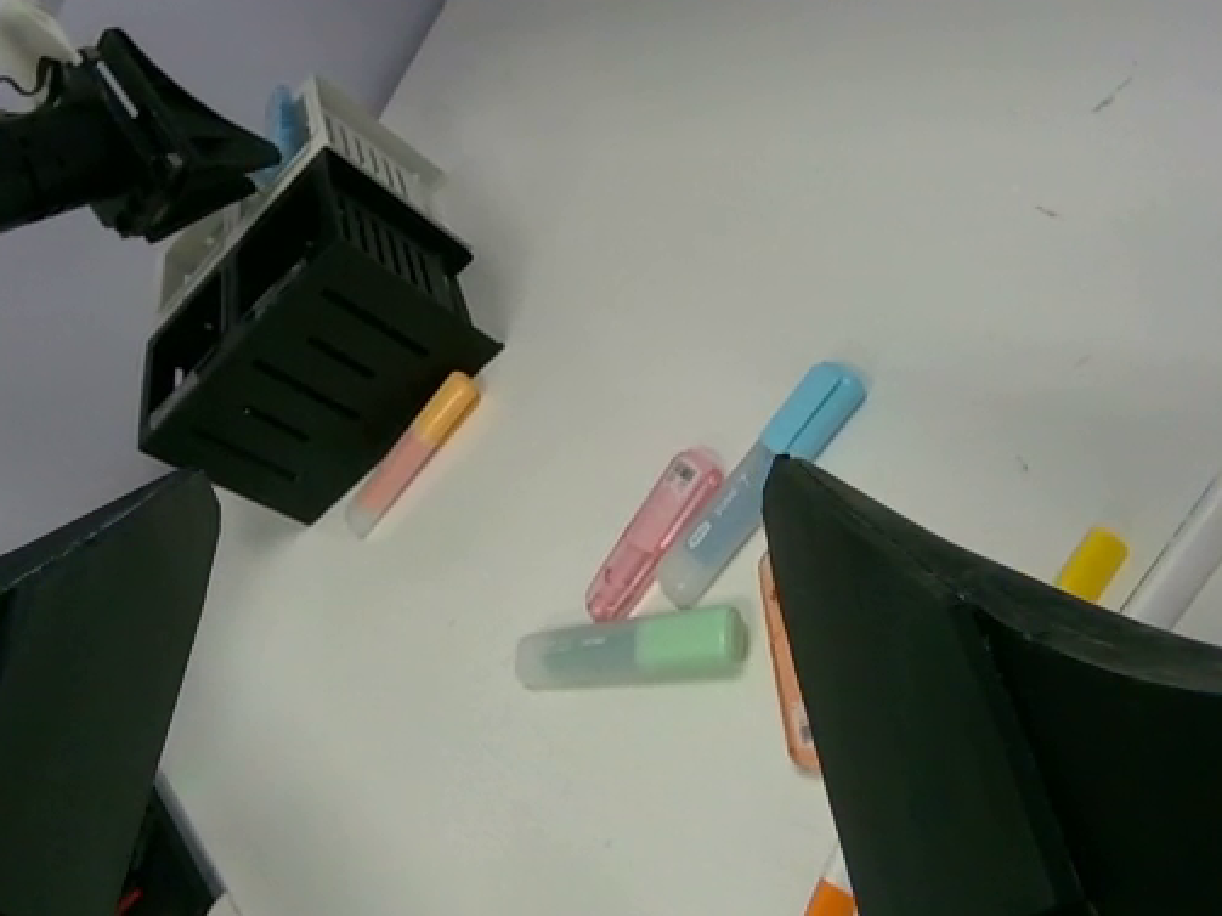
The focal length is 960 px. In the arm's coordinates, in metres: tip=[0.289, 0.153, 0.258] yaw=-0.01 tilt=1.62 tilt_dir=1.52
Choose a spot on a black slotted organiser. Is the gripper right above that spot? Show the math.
Black slotted organiser: pixel (326, 329)
Spot straight below the gripper: (1037, 833)
Offset right in the image ≈ -0.246 m
Offset up in the image ≈ 0.290 m
Image right, in the arm's axes = (cos(yaw), sin(yaw)) = (cos(-0.01), sin(-0.01)) = (1.000, -0.010)
Image up, in the arm's axes = (-sin(yaw), cos(yaw)) = (0.010, 1.000)
Move = offset right × image right + offset up × image up = -0.246 × (1.000, -0.010) + 0.290 × (0.010, 1.000) = (-0.243, 0.292) m
Goal = tip + move = (0.289, 0.153) + (-0.243, 0.292) = (0.046, 0.445) m
Length of the move = √((-0.243)² + 0.292²) = 0.380 m
Lined up (within 0.02 m)? 0.380 ≥ 0.02, so no
